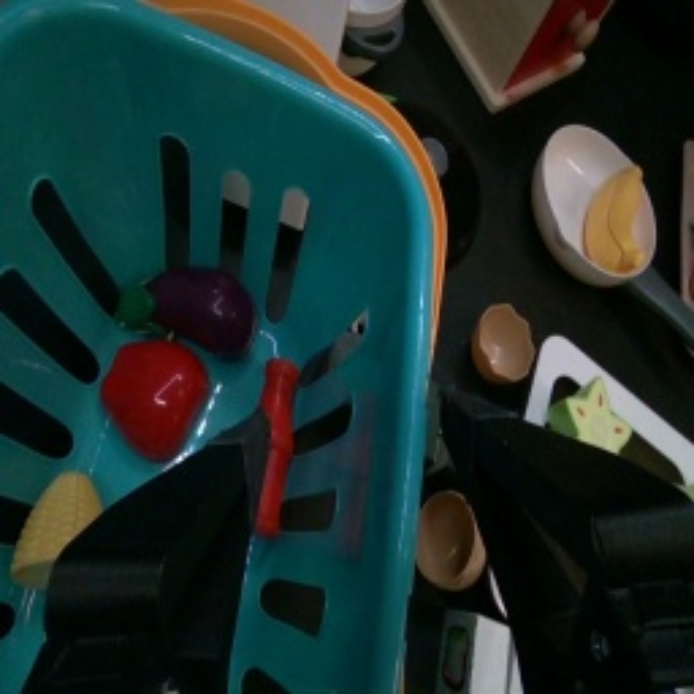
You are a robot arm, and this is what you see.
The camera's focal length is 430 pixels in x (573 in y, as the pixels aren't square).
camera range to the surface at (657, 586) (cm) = 7.2
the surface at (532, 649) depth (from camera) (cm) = 9.9
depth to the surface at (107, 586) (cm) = 6.9
